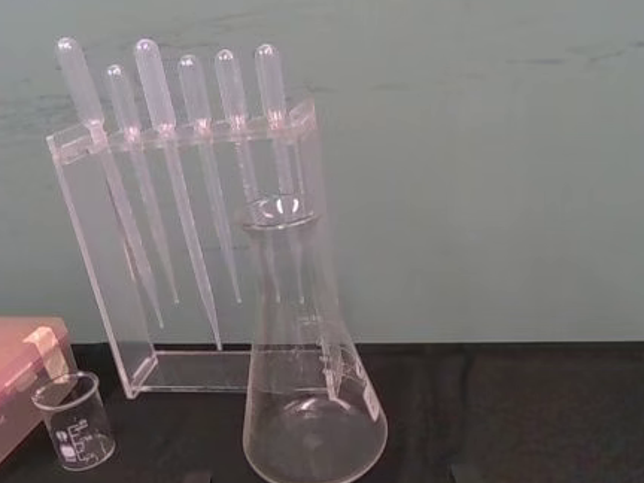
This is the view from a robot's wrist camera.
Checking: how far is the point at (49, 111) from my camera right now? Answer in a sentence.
The z-distance from the camera to the point at (49, 111) is 706 mm.

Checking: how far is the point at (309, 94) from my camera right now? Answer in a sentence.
The z-distance from the camera to the point at (309, 94) is 639 mm.

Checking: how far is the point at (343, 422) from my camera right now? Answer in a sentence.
The z-distance from the camera to the point at (343, 422) is 337 mm.

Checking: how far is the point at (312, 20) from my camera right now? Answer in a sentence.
The z-distance from the camera to the point at (312, 20) is 610 mm.

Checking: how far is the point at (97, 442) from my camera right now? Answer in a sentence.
The z-distance from the camera to the point at (97, 442) is 350 mm.

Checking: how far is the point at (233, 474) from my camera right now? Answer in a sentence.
The z-distance from the camera to the point at (233, 474) is 332 mm.

